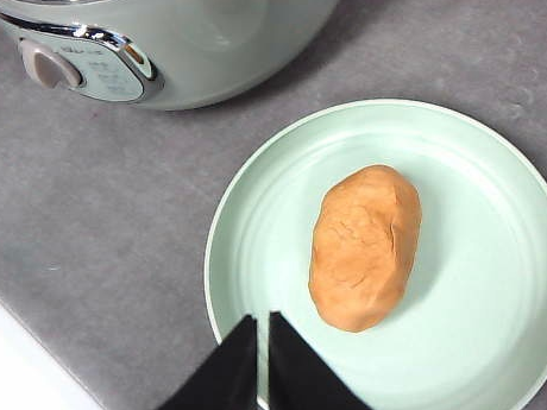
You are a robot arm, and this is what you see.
- Tell me the depth offset from the spot at (312, 365) to the spot at (167, 397). Use a full sentence.
- Compared with the spot at (312, 365), the spot at (167, 397) is farther from the lens by 23.2 cm.
- How far are the spot at (312, 365) and the spot at (206, 113) from each other? Use a full sentence.
- Taking depth into account, the spot at (312, 365) and the spot at (206, 113) are 30.6 cm apart.
- Distance from camera to the spot at (206, 113): does it exceed 20 cm? Answer yes or no.
- Yes.
- Order the spot at (26, 131) and the spot at (312, 385) by distance to the camera: which is closest? Use a full sentence.
- Between the spot at (26, 131) and the spot at (312, 385), the one more in the foreground is the spot at (312, 385).
